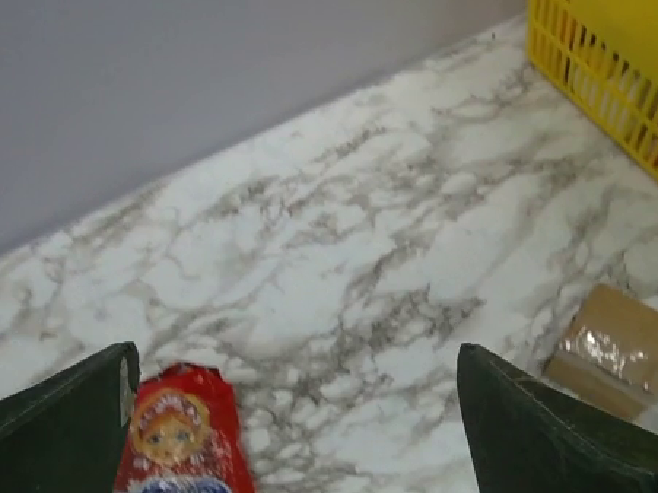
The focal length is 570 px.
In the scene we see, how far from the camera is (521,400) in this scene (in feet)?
0.337

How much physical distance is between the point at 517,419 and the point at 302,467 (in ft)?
1.422

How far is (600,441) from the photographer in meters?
0.083

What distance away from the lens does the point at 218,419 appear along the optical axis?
499 millimetres

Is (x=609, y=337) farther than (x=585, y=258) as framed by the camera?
No

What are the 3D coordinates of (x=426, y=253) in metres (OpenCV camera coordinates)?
(0.103, 0.008, 0.605)

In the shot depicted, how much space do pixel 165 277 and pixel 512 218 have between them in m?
0.382

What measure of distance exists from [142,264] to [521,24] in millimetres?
578

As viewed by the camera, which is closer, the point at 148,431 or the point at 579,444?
the point at 579,444

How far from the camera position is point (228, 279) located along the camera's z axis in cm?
61.6

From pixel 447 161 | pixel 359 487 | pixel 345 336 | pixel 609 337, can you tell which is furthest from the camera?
pixel 447 161

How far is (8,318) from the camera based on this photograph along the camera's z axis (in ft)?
2.039

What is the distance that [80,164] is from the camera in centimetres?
64.2

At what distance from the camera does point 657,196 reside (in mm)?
610

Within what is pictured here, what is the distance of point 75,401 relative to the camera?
4.28 inches

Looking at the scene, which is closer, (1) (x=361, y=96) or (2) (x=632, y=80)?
(2) (x=632, y=80)

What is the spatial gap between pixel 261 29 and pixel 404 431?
0.438m

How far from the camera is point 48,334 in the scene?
23.80 inches

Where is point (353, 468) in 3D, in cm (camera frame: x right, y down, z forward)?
(2.2, 19.7, 49.5)

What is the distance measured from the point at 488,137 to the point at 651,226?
20.1 centimetres

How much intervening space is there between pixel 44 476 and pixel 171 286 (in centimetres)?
53.6

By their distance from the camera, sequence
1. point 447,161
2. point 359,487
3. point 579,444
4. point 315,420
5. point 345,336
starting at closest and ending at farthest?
point 579,444, point 359,487, point 315,420, point 345,336, point 447,161

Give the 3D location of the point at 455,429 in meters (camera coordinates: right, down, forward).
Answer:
(0.114, 0.164, 0.503)
